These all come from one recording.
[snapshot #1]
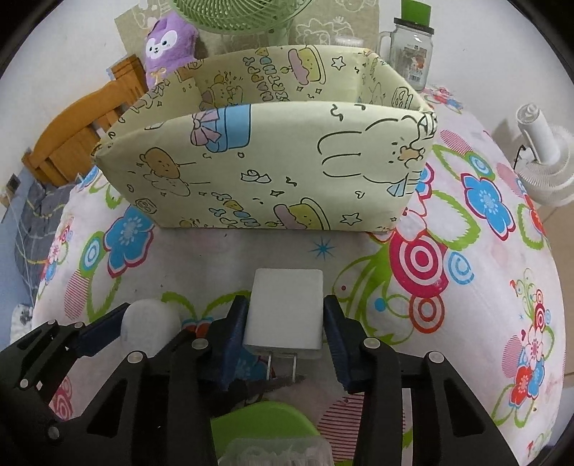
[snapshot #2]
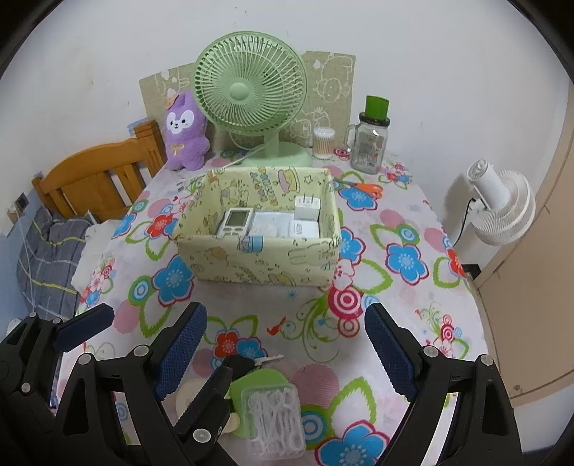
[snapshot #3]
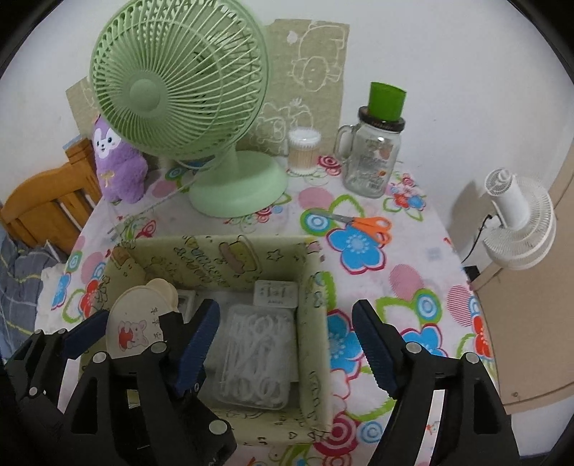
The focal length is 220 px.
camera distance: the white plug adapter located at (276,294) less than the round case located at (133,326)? no
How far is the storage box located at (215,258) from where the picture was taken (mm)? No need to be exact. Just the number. 192
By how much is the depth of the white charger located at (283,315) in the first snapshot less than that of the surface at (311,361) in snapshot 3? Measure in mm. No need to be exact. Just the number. 26
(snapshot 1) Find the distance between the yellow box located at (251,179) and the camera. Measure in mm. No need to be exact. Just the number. 109
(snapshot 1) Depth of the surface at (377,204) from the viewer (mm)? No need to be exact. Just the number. 117
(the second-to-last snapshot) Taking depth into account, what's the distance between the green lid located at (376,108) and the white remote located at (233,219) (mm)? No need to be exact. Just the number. 373
